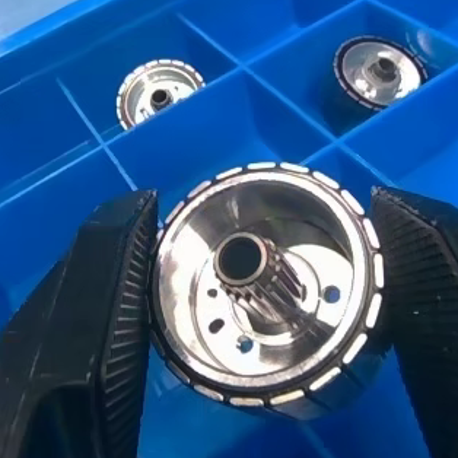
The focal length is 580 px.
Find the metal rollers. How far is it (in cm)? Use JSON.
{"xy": [264, 293], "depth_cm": 8.6}
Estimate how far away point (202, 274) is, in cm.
9.5
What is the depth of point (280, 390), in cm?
7.9
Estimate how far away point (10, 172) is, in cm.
22.0
